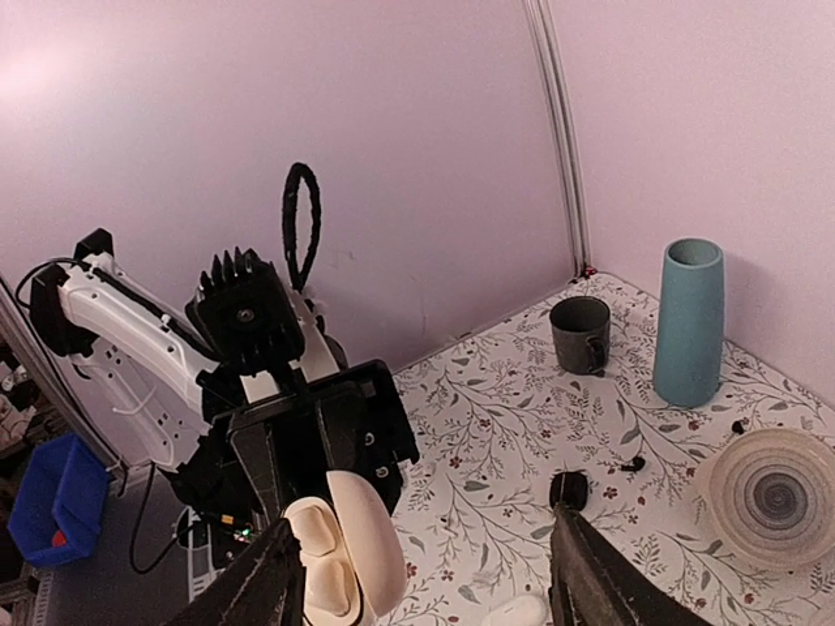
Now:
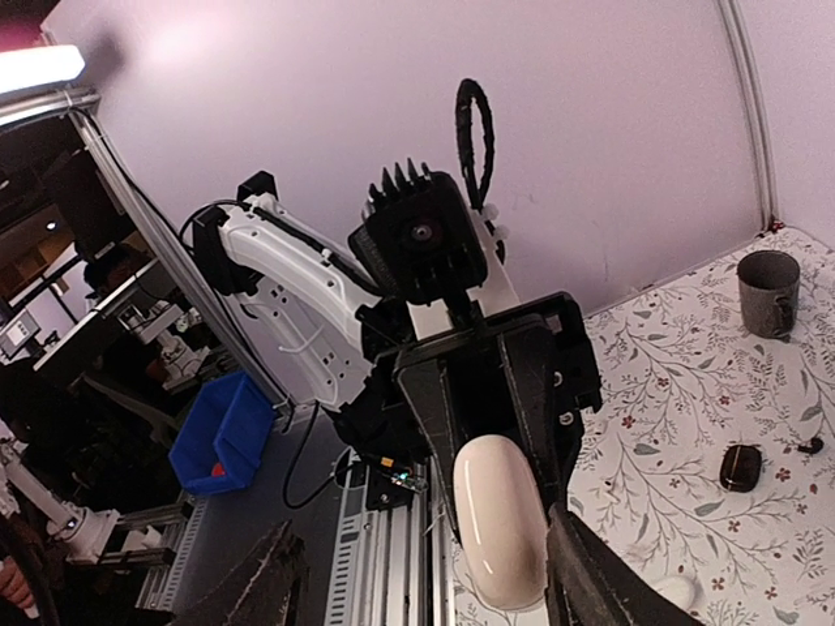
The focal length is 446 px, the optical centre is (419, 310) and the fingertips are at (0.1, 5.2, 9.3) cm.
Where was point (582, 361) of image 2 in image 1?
[395, 421]
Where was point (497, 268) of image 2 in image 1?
[316, 339]
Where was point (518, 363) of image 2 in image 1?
[332, 427]
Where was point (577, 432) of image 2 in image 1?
[394, 483]
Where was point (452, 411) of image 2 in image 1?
[276, 469]
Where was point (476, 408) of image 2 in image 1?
[300, 466]
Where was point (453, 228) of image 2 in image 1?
[272, 312]
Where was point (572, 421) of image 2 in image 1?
[387, 474]
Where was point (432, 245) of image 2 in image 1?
[254, 326]
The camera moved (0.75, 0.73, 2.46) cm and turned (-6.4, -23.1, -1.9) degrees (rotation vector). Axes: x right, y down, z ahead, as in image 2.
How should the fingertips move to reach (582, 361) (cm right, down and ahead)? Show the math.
In image 1: (395, 421)
Lens distortion: too large to triangulate
Estimated depth ≈ 19.3 cm
Right of the camera ≈ 7.4 cm
Down from the camera ≈ 2.3 cm
Offset = (right, down, depth) − fingertips = (7.4, 2.3, 19.3) − (0.1, 5.2, 9.3) = (7.3, -2.9, 10.0) cm
Is that point where the fingertips would close? no
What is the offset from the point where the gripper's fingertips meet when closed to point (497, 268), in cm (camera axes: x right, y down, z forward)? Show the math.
In image 1: (316, 339)
Lens distortion: too large to triangulate
Estimated depth ≈ 20.4 cm
Right of the camera = (x − centre x) × depth ÷ focal length = (497 − 419) × 20.4 ÷ 446 = 3.6 cm
Down from the camera = (y − centre y) × depth ÷ focal length = (268 − 310) × 20.4 ÷ 446 = -1.9 cm
Offset = (right, down, depth) − fingertips = (3.6, -1.9, 20.4) − (0.1, 5.2, 9.3) = (3.5, -7.1, 11.1) cm
Is that point where the fingertips would close? no
